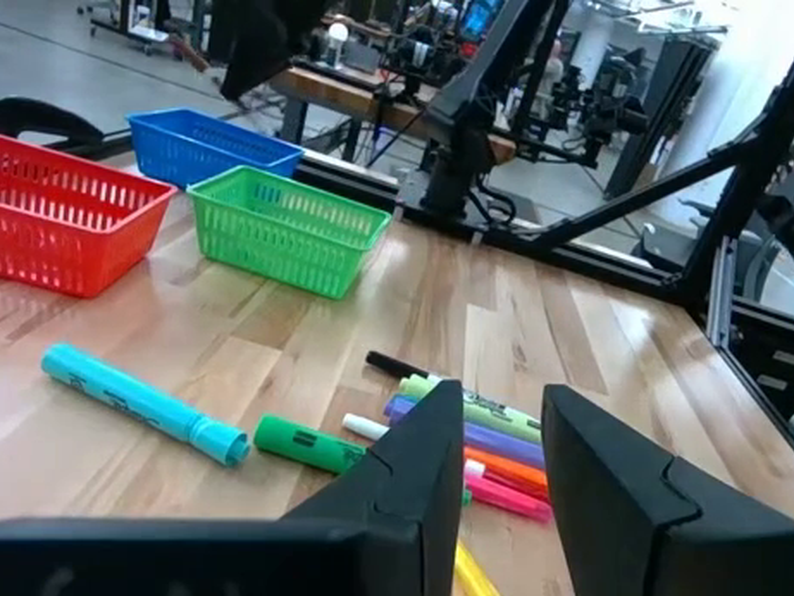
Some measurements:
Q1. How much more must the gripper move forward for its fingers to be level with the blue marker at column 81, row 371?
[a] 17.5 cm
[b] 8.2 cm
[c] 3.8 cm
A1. a

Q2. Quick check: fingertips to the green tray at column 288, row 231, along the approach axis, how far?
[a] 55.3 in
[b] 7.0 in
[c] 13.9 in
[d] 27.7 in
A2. c

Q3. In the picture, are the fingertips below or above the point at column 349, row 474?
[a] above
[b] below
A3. a

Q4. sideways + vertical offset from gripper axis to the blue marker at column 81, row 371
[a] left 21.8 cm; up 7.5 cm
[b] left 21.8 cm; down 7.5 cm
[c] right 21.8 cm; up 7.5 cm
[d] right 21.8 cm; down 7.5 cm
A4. b

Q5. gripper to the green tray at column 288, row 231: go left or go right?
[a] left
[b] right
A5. a

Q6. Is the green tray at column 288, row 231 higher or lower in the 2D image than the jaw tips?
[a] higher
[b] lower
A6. a

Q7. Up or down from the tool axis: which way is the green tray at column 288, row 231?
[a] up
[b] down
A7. b

